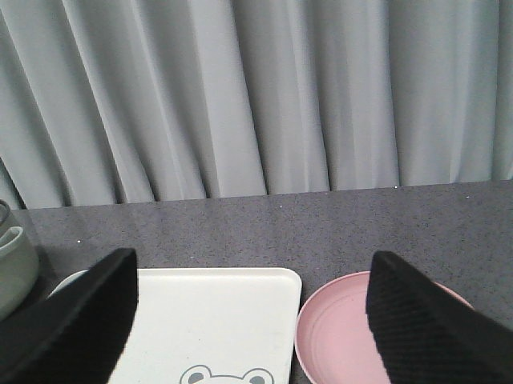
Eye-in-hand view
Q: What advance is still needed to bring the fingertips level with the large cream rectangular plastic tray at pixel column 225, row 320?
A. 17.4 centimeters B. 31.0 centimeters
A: B
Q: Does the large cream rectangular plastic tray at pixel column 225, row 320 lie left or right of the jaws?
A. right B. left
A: B
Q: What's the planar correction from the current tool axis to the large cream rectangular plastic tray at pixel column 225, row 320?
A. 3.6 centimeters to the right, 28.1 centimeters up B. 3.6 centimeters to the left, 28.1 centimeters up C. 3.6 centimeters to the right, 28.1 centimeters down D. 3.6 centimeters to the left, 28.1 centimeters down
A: D
